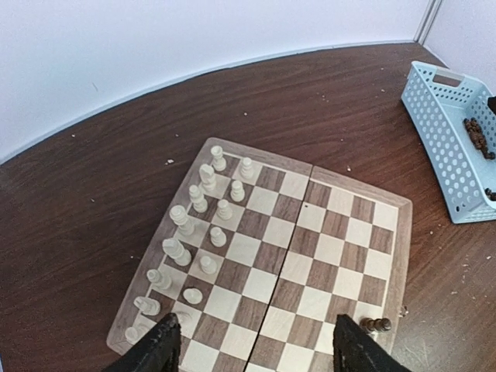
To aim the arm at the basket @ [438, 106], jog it twenty-eight centimetres right and eight centimetres up.
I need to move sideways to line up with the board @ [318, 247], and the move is seven centimetres right.
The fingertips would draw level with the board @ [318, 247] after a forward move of sixteen centimetres.
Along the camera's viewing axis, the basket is thirty-two centimetres out.
